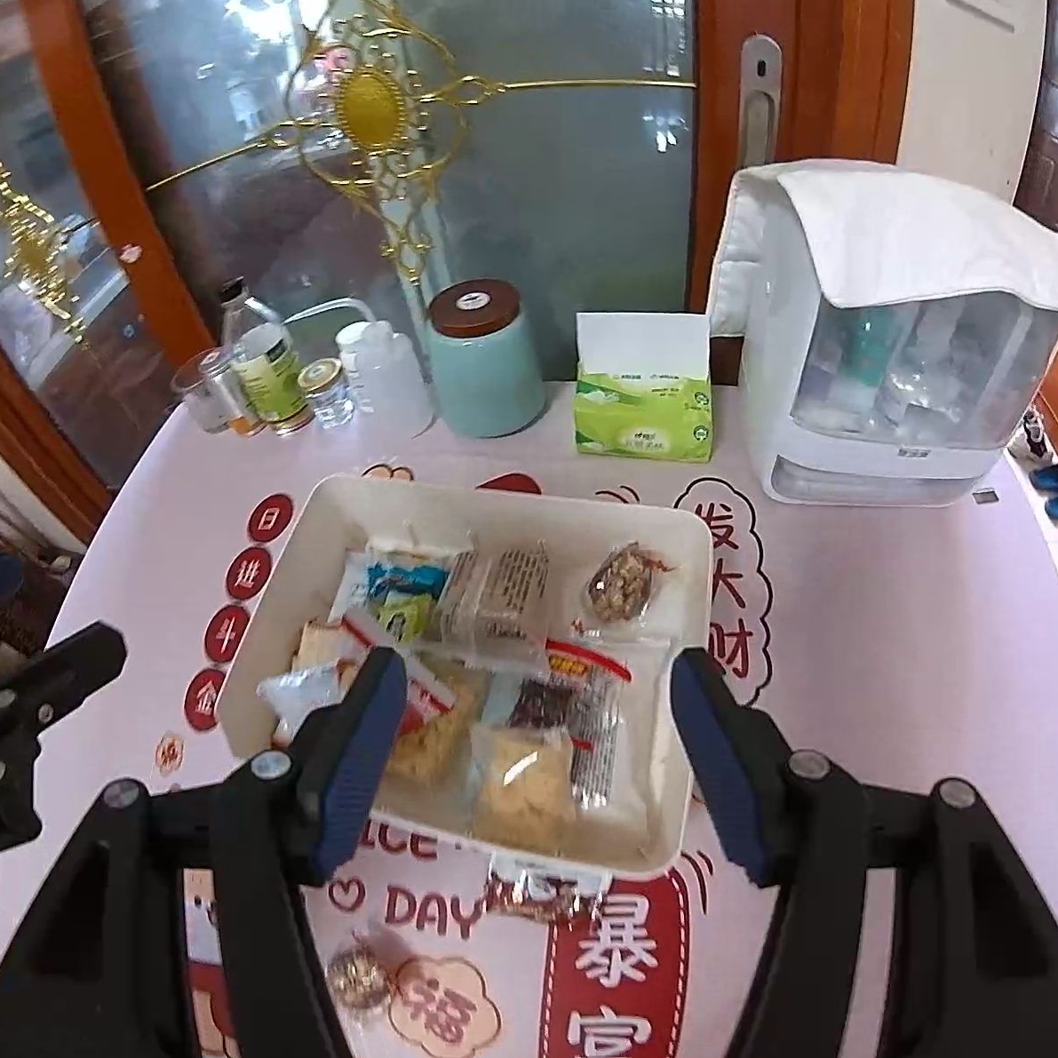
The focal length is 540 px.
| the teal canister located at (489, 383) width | 99 mm |
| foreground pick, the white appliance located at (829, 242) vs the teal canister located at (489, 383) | the white appliance |
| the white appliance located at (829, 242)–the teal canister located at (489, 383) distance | 322 mm |
